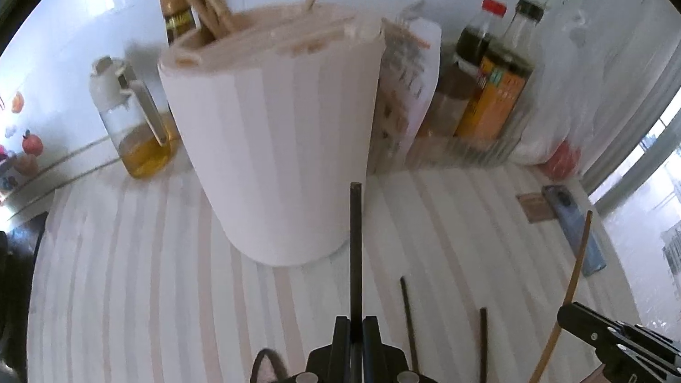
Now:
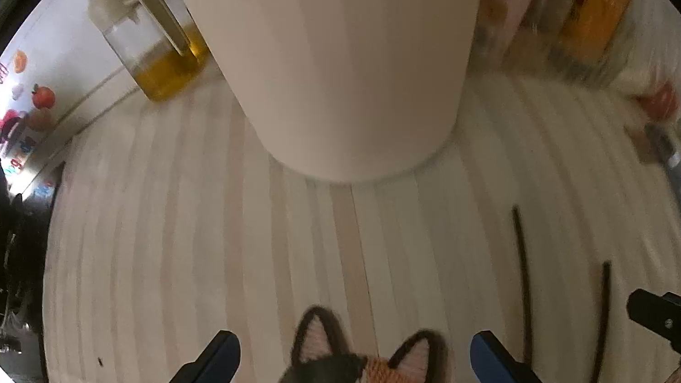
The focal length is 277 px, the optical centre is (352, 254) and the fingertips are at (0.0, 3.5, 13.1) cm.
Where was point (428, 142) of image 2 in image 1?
[338, 233]
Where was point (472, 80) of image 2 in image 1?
[381, 177]
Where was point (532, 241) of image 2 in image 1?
[416, 300]
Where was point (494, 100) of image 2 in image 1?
[395, 193]
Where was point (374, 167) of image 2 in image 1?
[301, 254]
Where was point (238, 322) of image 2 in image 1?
[211, 360]
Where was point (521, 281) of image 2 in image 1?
[408, 331]
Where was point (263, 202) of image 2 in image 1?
[227, 276]
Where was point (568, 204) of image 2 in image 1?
[449, 268]
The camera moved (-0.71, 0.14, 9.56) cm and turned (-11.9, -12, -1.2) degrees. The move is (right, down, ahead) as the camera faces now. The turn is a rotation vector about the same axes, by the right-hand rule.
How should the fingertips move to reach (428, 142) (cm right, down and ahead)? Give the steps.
Same point in image 1: (338, 233)
Lens distortion: too large to triangulate
Depth by eye ~ 16.7 cm
Right of the camera ~ 5.0 cm
Down from the camera ~ -7.4 cm
From the fingertips = (right, down, depth) - fingertips = (5.0, -7.4, 16.7) - (0.0, 3.5, 13.1) = (5.0, -10.9, 3.6) cm
Between the fingers? no
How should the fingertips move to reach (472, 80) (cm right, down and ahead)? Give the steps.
Same point in image 1: (381, 177)
Lens distortion: too large to triangulate
Depth by eye ~ 21.0 cm
Right of the camera ~ 11.6 cm
Down from the camera ~ -16.7 cm
From the fingertips = (right, down, depth) - fingertips = (11.6, -16.7, 21.0) - (0.0, 3.5, 13.1) = (11.6, -20.2, 7.9) cm
Between the fingers? no
